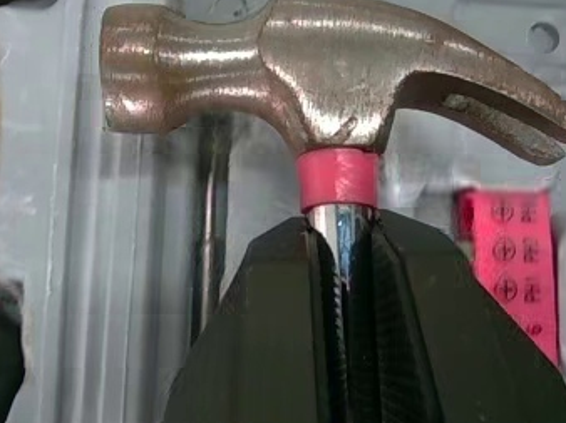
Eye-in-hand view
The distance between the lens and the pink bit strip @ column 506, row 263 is 0.129 metres.
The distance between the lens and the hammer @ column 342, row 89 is 0.095 metres.
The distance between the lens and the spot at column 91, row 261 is 0.124 metres.
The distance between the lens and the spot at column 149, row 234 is 0.125 metres.
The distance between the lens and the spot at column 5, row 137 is 0.126 metres.
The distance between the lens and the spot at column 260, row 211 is 0.129 metres.
